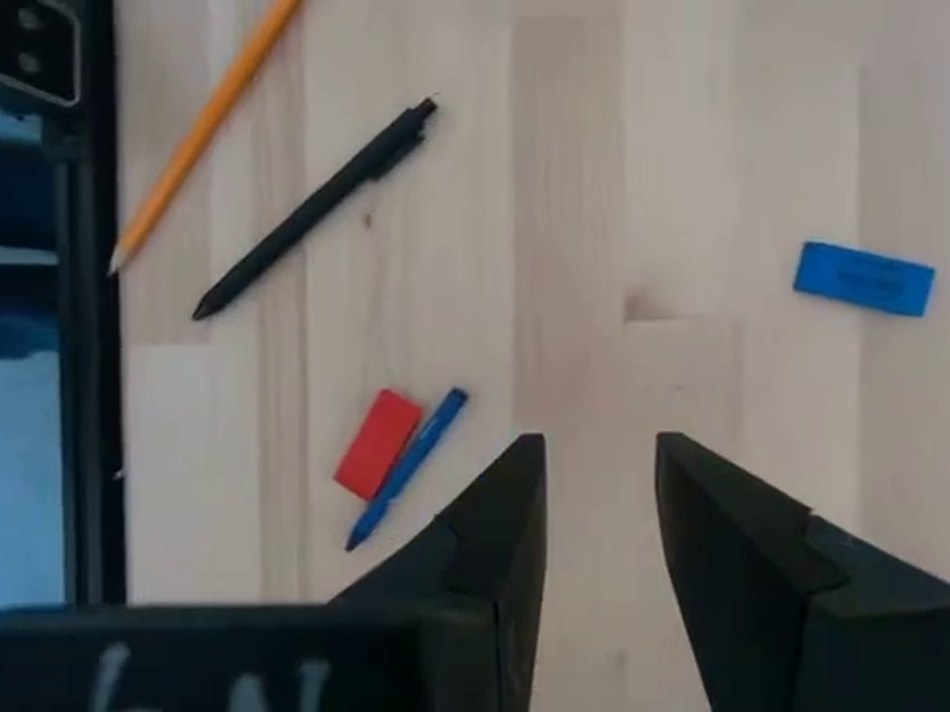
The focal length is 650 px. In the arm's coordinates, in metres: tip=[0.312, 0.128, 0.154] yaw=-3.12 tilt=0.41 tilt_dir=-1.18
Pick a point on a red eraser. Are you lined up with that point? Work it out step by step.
Red eraser: pixel (394, 414)
Where the gripper would land: (625, 405)
Gap right in the image ≈ -0.098 m
Gap up in the image ≈ -0.005 m
Image right, in the arm's axes = (cos(yaw), sin(yaw)) = (cos(-3.12), sin(-3.12)) = (-1.000, -0.022)
Image up, in the arm's axes = (-sin(yaw), cos(yaw)) = (0.022, -1.000)
Move = gap right · image right + gap up · image up = -0.098 · (-1.000, -0.022) + (-0.005) · (0.022, -1.000) = (0.098, 0.007) m
Target = tip + move = (0.312, 0.128) + (0.098, 0.007) = (0.410, 0.135) m
Length of the move = √(0.098² + 0.007²) = 0.098 m
Lined up (within 0.02 m)? 0.098 ≥ 0.02, so no
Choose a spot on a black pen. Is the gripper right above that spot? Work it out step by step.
Black pen: pixel (398, 139)
Where the gripper would land: (625, 405)
Gap right in the image ≈ -0.096 m
Gap up in the image ≈ 0.113 m
Image right, in the arm's axes = (cos(yaw), sin(yaw)) = (cos(-3.12), sin(-3.12)) = (-1.000, -0.022)
Image up, in the arm's axes = (-sin(yaw), cos(yaw)) = (0.022, -1.000)
Move = gap right · image right + gap up · image up = -0.096 · (-1.000, -0.022) + 0.113 · (0.022, -1.000) = (0.098, -0.111) m
Target = tip + move = (0.312, 0.128) + (0.098, -0.111) = (0.410, 0.017) m
Length of the move = √(0.098² + (-0.111)²) = 0.148 m
Lined up (within 0.02 m)? 0.148 ≥ 0.02, so no
